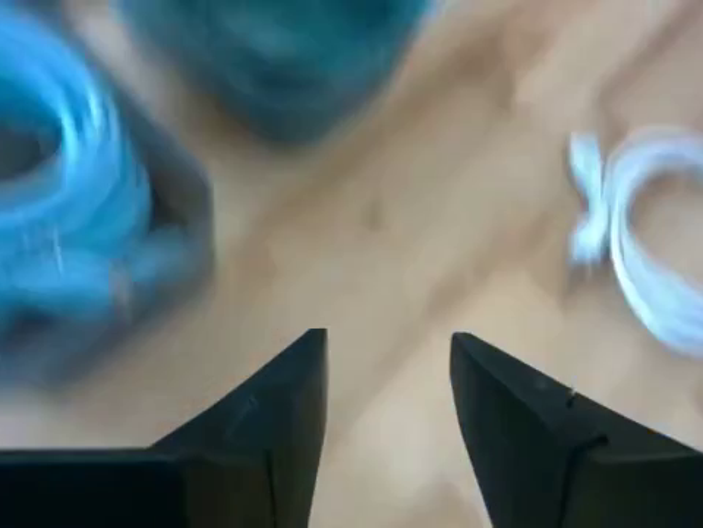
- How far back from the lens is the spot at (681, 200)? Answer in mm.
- ~350 millimeters.
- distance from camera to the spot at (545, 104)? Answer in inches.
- ~14.2 inches.
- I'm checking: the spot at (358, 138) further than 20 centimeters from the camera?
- Yes.
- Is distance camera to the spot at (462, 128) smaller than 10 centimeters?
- No.
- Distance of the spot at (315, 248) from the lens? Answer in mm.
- ~292 millimeters.
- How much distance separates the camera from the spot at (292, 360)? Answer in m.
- ~0.089 meters.
